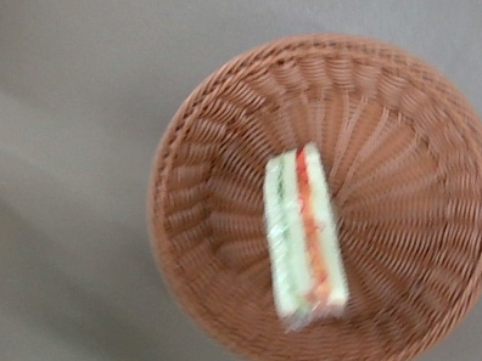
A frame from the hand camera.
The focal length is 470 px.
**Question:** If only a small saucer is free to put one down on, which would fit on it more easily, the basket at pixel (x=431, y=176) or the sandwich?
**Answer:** The sandwich

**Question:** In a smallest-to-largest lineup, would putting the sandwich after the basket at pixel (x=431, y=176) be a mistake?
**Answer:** Yes

